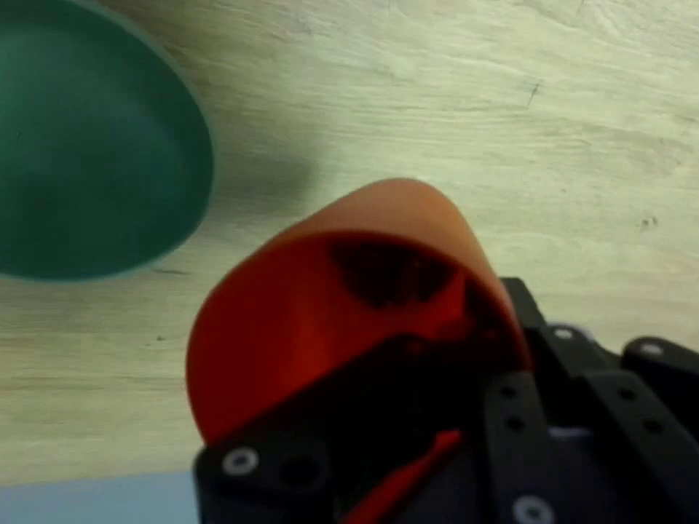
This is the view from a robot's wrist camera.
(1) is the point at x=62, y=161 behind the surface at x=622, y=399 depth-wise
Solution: Yep
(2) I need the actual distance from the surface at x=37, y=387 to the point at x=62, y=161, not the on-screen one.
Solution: 21.0 centimeters
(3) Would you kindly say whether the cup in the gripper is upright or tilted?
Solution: The cup is tilted on its side.
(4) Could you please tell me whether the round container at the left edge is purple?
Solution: No, it's green.
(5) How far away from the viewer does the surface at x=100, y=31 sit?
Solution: 26.2 centimeters
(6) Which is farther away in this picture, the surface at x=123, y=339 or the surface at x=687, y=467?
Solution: The surface at x=123, y=339
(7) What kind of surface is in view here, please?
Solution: It is a pale surface with a wood-grain look.
